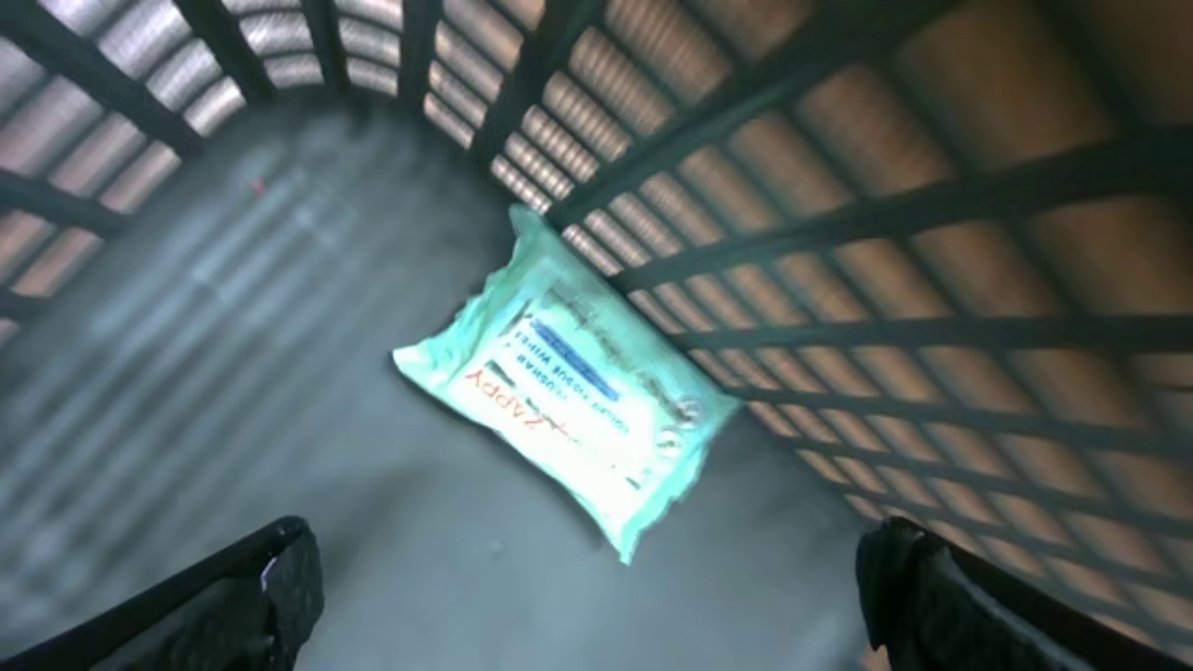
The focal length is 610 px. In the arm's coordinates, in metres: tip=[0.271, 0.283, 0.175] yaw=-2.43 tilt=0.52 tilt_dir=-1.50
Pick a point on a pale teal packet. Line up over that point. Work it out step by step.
Pale teal packet: pixel (548, 364)
Going straight down, the gripper lands at: (477, 414)
Error right in the image ≈ 0.026 m
Error up in the image ≈ 0.017 m
Image right, in the arm's axes = (cos(yaw), sin(yaw)) = (cos(-2.43), sin(-2.43)) = (-0.757, -0.653)
Image up, in the arm's axes = (-sin(yaw), cos(yaw)) = (0.653, -0.757)
Move = error right * image right + error up * image up = 0.026 * (-0.757, -0.653) + 0.017 * (0.653, -0.757) = (-0.009, -0.030) m
New position = tip + move = (0.271, 0.283) + (-0.009, -0.030) = (0.262, 0.253) m
Length of the move = sqrt((-0.009)^2 + (-0.030)^2) = 0.031 m
Already lined up (within 0.02 m)? 0.031 >= 0.02, so no
